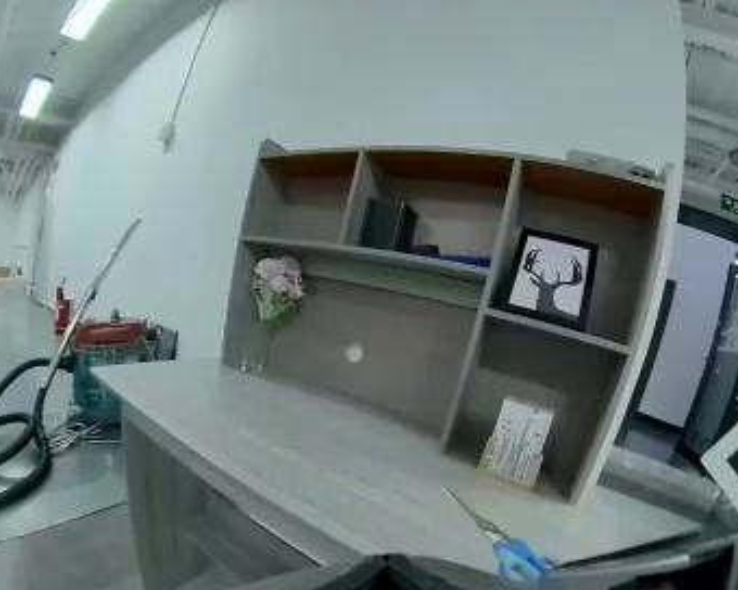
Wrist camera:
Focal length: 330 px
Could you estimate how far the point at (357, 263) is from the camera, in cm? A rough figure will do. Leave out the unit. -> 80
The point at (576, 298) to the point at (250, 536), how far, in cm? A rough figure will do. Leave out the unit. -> 93
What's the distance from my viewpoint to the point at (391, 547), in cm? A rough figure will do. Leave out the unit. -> 26
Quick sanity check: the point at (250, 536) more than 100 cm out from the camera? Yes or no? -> No
